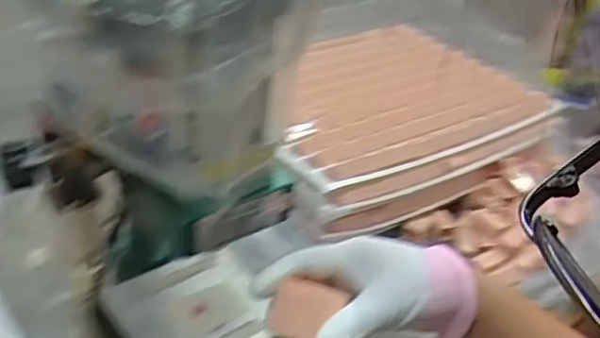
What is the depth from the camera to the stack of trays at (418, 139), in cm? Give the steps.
Edges: (292, 109), (560, 109)
Real span parallel to the image plane ≈ 33.8 cm
Apparent span = 560 - 292 = 268 px
Focal length ≈ 630 px
Depth = focal length · real span / apparent span = 630 · 33.8 / 268 = 79.5 cm
